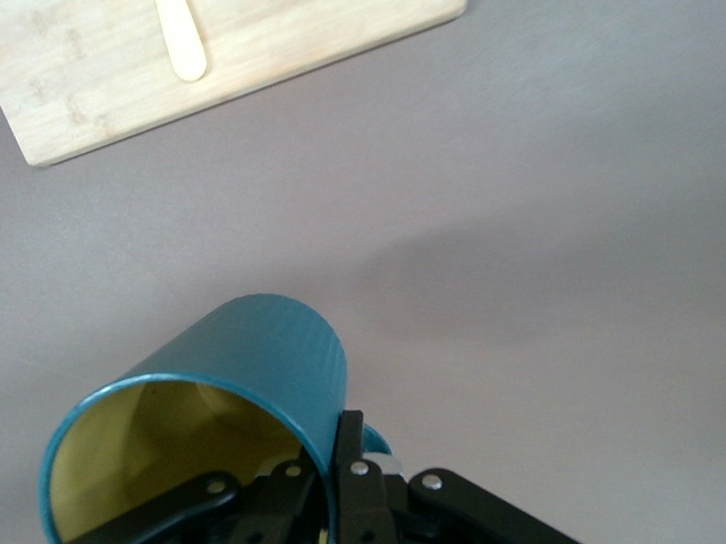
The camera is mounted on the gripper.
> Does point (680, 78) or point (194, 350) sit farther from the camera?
point (680, 78)
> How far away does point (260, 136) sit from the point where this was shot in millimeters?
316
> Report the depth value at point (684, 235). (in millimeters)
321
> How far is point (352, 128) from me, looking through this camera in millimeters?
316
